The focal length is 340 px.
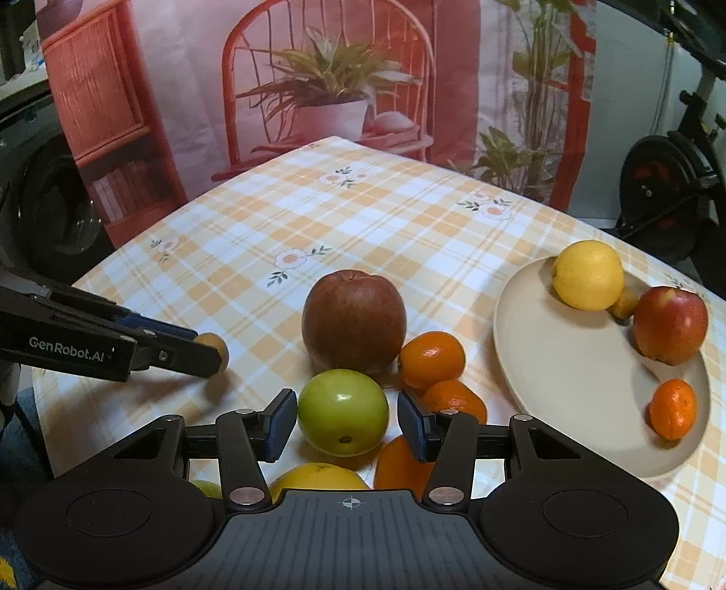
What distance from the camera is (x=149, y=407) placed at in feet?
0.69

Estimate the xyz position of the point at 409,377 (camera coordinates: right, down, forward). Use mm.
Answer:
(35, 34, 187)

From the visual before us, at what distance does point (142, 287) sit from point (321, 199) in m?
0.23

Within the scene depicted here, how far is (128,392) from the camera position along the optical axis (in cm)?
21.9

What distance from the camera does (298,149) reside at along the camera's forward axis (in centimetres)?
52.6

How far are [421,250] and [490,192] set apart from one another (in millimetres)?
170

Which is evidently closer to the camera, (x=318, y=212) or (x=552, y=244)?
(x=552, y=244)

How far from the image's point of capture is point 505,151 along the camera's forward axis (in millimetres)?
689

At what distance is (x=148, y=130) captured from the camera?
479 mm

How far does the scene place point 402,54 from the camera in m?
0.50

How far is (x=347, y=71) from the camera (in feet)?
1.66

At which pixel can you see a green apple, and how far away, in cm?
(344,412), 15.6 cm

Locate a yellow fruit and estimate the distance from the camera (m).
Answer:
[318, 477], 0.126 m

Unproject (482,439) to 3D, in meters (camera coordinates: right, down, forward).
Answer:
(0.039, 0.035, 0.088)

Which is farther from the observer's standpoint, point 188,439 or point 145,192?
point 145,192

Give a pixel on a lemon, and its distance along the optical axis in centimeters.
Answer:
[588, 275], 20.1 centimeters

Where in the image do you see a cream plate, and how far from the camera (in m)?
(567, 386), 0.187 m

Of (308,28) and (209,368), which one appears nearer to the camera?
(209,368)

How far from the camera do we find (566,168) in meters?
0.73

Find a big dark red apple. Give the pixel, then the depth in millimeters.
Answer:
[354, 320], 180 millimeters

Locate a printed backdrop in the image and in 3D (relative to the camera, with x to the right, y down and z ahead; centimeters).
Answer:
(318, 91), at (-5.5, -41.9, 52.6)

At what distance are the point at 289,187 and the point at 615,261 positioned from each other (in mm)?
384
